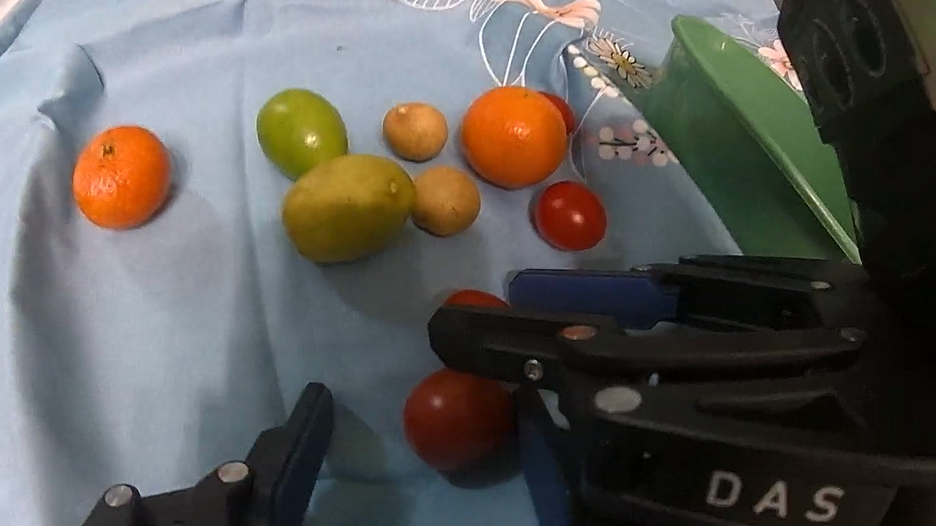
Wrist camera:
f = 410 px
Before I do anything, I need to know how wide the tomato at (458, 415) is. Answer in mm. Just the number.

30

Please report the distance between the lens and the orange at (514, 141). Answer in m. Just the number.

0.151

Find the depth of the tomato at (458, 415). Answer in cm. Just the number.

10.3

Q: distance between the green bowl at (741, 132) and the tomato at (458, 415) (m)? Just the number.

0.160

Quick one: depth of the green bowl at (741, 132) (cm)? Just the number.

12.5

